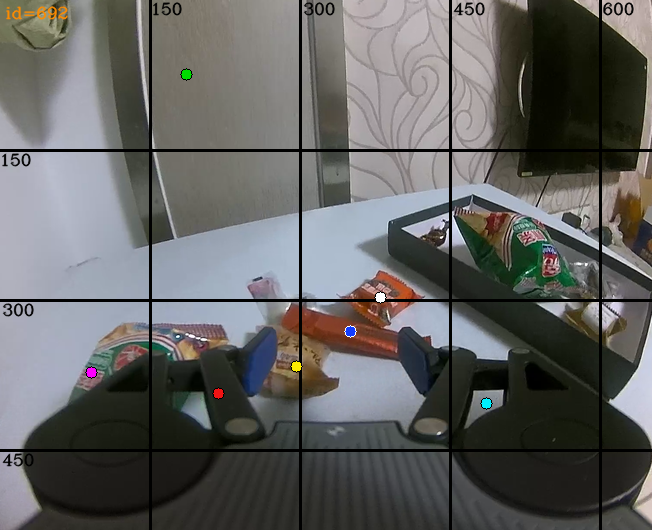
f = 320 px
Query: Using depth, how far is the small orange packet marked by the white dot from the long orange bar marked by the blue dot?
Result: ~2.0 in
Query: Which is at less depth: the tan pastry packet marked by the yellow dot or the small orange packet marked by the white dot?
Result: the tan pastry packet
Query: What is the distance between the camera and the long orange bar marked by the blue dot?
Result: ~9.8 in
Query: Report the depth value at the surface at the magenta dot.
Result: ~6.5 in
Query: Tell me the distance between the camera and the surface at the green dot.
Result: ~16.2 in
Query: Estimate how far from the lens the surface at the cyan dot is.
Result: ~7.6 in
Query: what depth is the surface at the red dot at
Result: ~3.0 in
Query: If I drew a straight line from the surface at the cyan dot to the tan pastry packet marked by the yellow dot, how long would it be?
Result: ~5.4 in
